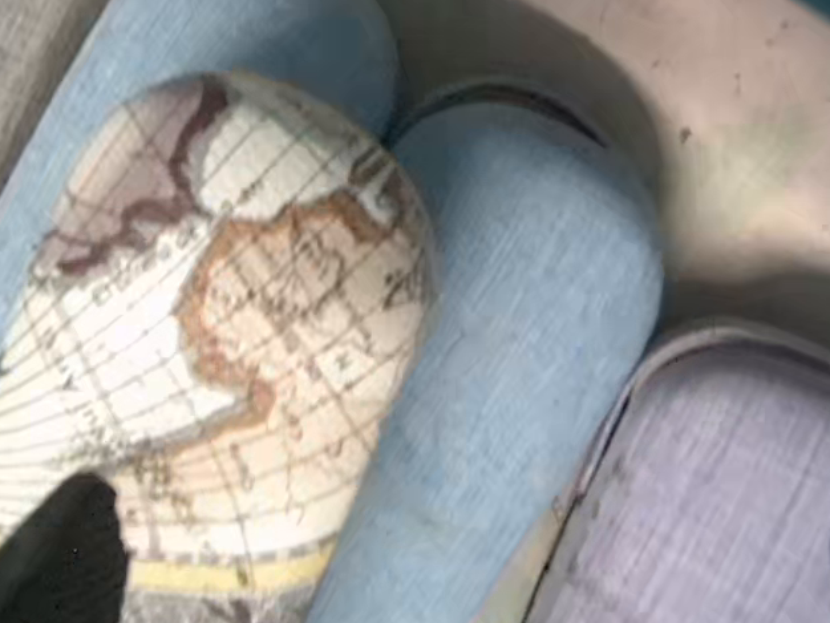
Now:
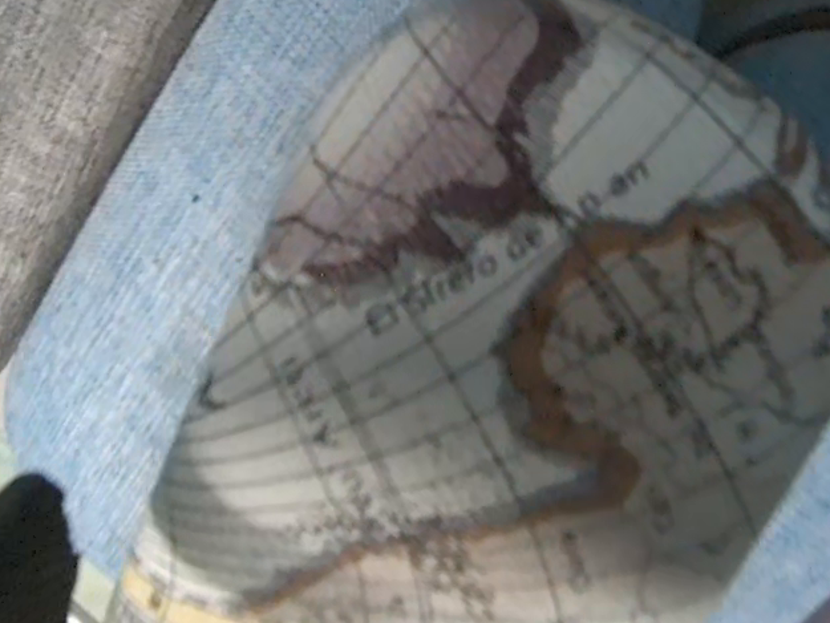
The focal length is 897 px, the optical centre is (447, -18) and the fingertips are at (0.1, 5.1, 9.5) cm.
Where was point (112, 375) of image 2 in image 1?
out of view
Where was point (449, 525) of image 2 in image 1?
[156, 445]
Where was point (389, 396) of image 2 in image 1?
[109, 350]
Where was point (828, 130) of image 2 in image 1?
[462, 170]
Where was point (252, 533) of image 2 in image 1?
[29, 466]
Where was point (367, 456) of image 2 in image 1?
[98, 396]
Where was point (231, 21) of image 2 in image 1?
[60, 111]
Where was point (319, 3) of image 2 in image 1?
[117, 93]
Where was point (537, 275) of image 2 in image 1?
[196, 258]
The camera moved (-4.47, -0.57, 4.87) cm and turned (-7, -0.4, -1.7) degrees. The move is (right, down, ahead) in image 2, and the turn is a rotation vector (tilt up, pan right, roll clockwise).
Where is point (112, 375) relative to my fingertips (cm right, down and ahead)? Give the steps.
Same point in image 1: out of view, so can't triangulate
Estimated depth ≈ 14.5 cm
Right of the camera ≈ -5.4 cm
Down from the camera ≈ 5.9 cm
Offset = (right, down, depth) - fingertips = (-5.4, 5.9, 14.5) - (0.1, 5.1, 9.5) = (-5.5, 0.8, 5.0) cm
Is that point where the fingertips would close? no
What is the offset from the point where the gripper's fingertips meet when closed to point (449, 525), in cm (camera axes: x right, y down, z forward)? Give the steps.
Same point in image 1: (156, 445)
Lens distortion: small
Corrected for the turn = (156, 445) rotated by (7, 0.4, 1.7) degrees = (167, 305)
Parallax in x = 167 - 449 = -282 px
Pixels from centre = 167 - 447 = -280 px
Depth = (focal length * move right - pixels from centre * move ahead) / parallax = (897 * (-4.47) - (-280) * 4.87) / (-282) = (-4009.59 - (-1363.6)) / (-282) = -2645.99 / (-282) = 9.4 cm
Right of the camera ≈ 0.0 cm
Down from the camera ≈ 5.3 cm
Offset = (right, down, depth) - fingertips = (0.0, 5.3, 9.4) - (0.1, 5.1, 9.5) = (-0.1, 0.2, -0.1) cm
Is that point where the fingertips would close? yes
